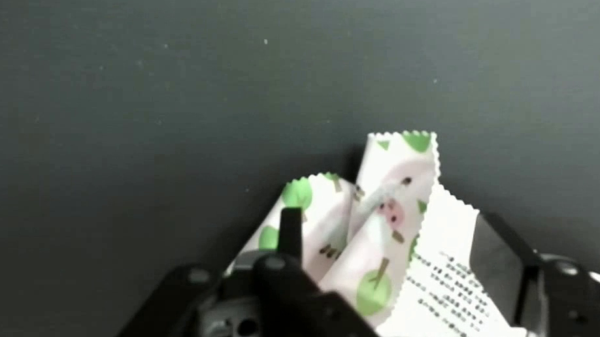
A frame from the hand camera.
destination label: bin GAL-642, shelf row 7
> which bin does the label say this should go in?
it should go in bin GAL-642.
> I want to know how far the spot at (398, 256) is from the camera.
6.7 in
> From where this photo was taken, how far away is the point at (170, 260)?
7.6 in
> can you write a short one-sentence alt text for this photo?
a black gripper reaches around a crumpled item with a cartoon print and zigzag edges on a dark surface.
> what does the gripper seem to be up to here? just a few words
picking up a crumpled patterned item
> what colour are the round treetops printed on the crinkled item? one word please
green
